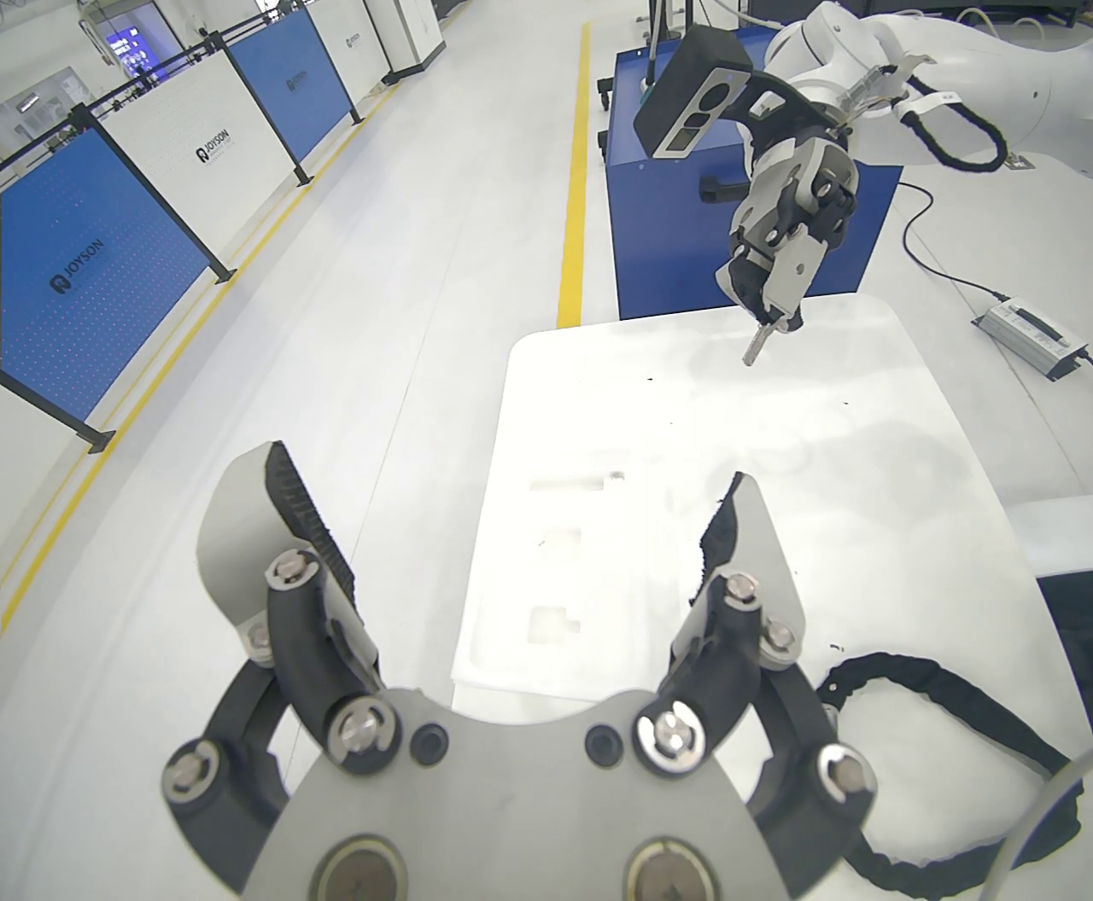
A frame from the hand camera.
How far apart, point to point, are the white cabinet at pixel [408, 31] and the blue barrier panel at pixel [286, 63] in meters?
Roughly 2.11 m in a straight line.
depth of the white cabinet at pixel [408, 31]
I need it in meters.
It's about 4.56 m away.
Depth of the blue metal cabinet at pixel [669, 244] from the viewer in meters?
About 0.66 m.
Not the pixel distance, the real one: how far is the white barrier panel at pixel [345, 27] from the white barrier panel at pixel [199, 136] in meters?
I get 2.79 m.
